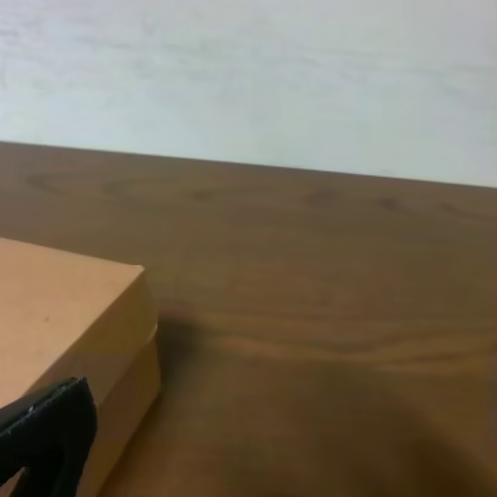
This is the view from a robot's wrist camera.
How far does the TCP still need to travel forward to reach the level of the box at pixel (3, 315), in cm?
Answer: about 9.5 cm
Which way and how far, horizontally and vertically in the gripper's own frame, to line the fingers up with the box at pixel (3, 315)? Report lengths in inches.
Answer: 5.4 in left and 1.6 in down
